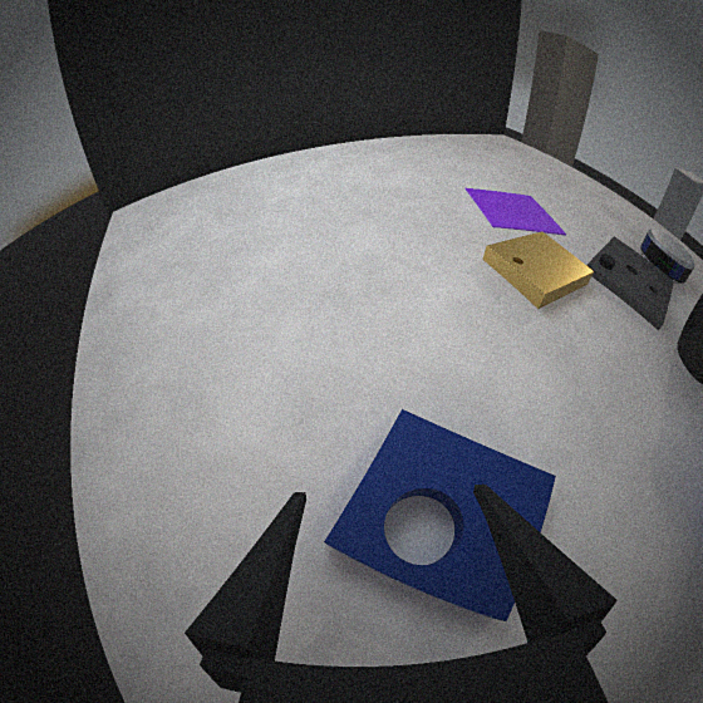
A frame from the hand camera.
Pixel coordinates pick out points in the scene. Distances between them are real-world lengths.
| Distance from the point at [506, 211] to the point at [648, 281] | 8 inches |
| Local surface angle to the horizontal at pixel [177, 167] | 90 degrees |
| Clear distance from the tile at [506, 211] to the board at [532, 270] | 1 inch |
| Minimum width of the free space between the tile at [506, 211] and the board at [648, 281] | 2 inches |
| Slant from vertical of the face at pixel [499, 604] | 90 degrees |
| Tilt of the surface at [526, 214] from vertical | 90 degrees |
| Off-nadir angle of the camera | 39 degrees |
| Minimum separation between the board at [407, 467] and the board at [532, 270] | 6 inches |
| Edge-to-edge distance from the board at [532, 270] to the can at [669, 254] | 7 inches |
